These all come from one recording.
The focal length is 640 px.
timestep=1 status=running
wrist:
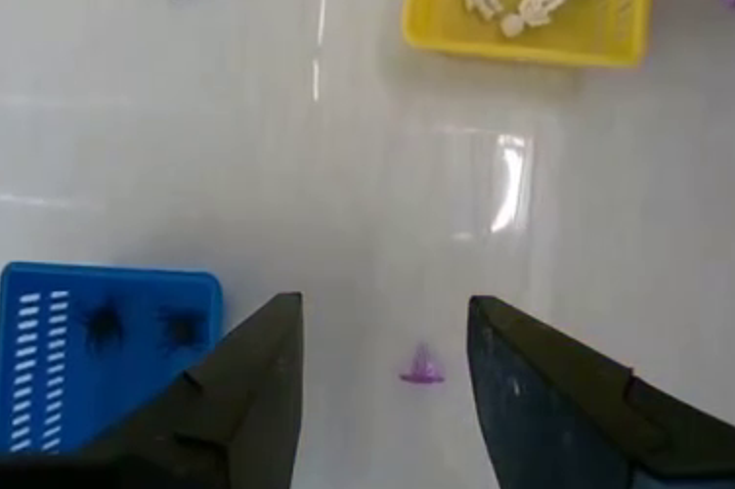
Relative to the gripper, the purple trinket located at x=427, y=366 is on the right.
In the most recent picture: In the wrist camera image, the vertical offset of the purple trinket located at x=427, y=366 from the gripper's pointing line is 14.7 centimetres down.
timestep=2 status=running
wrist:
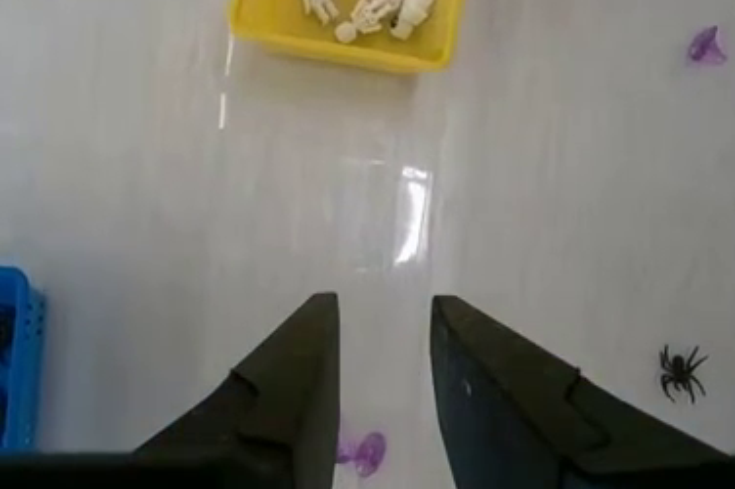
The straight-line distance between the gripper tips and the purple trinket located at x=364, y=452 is 26.5 centimetres.
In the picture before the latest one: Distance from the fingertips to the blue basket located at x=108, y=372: 29.7 centimetres.
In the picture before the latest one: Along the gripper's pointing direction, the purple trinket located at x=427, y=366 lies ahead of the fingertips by 20.6 centimetres.
